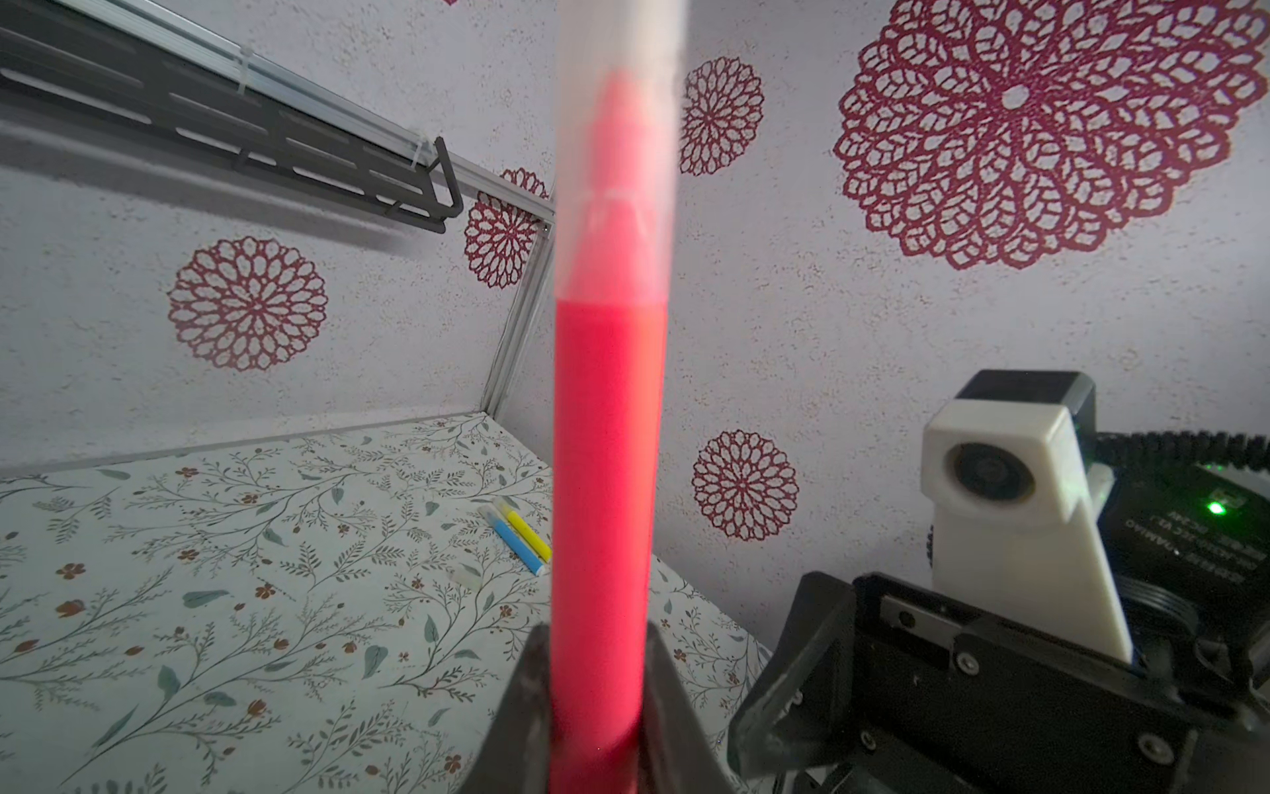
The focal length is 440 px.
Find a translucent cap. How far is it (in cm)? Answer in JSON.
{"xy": [619, 137], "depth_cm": 5.0}
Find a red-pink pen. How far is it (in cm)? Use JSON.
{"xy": [604, 447], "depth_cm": 5.9}
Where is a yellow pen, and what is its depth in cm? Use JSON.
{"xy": [526, 530], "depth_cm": 64.7}
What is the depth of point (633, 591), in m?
0.066
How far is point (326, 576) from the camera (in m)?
0.474
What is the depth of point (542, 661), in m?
0.075
